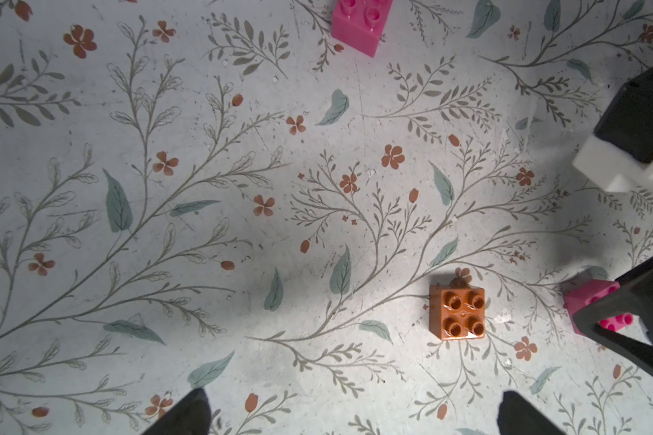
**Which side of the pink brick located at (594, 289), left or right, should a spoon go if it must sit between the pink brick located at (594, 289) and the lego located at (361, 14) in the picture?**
left

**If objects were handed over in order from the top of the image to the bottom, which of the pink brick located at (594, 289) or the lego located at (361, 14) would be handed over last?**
the pink brick

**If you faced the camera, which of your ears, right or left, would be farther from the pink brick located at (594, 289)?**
right

